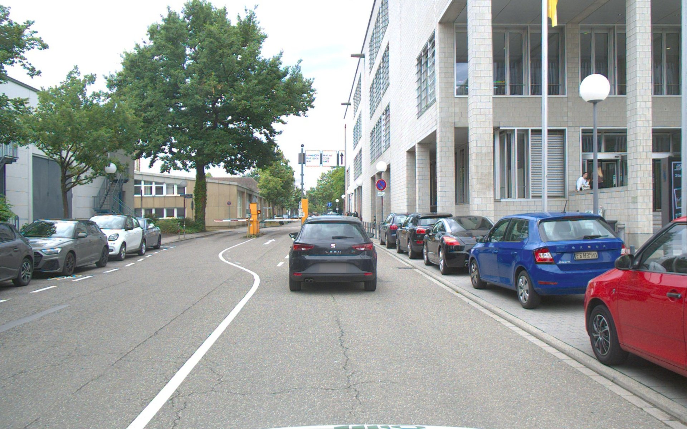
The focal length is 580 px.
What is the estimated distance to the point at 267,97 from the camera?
150ft

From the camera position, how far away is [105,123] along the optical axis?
28.4m

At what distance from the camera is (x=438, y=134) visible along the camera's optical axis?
24.8 m

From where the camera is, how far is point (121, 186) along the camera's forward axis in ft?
153

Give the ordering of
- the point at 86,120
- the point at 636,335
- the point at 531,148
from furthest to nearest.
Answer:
the point at 86,120, the point at 531,148, the point at 636,335

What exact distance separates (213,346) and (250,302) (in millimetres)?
3185

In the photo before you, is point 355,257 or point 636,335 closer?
point 636,335

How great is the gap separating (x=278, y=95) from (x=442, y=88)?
21409 mm

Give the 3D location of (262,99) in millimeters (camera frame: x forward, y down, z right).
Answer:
(42064, -7718, -6323)

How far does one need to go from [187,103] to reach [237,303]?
3380cm

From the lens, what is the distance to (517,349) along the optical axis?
6471 millimetres

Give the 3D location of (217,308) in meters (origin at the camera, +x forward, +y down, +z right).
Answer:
(9.16, 1.48, -2.08)

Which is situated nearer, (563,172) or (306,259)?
(306,259)

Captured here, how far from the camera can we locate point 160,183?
66.1 m

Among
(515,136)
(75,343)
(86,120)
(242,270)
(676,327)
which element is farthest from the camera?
(515,136)

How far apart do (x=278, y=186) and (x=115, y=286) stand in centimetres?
6505

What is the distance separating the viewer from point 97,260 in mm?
16965

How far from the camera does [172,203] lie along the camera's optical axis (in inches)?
2600

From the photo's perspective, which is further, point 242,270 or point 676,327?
point 242,270

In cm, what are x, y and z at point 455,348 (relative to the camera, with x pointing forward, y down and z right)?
(664, 151, 122)

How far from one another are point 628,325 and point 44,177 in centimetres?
3795

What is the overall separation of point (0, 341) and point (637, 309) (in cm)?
719

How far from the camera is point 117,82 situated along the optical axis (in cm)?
4681
